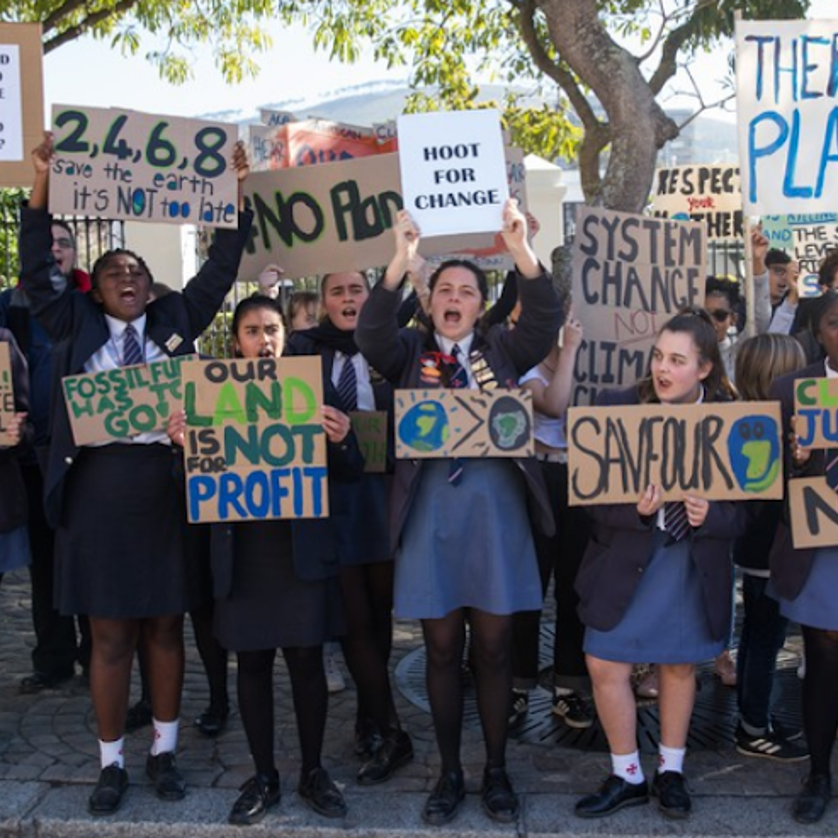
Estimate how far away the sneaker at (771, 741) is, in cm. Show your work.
Edges: (734, 737), (806, 747)
Physical span across the view ≈ 32.0 cm
Span in pixels = √((806 − 734)² + (747 − 737)²) = 73 px
Focal length ≈ 1190 px
Distance from the camera = focal length × physical span ÷ span in pixels = 1190 × 32.0 ÷ 73 = 521.6 cm
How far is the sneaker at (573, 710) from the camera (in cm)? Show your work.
Edges: (552, 710), (593, 710)
Physical span across the view ≈ 19.8 cm
Span in pixels = 593 − 552 = 41 px
Distance from the camera = focal length × physical span ÷ span in pixels = 1190 × 19.8 ÷ 41 = 574.7 cm
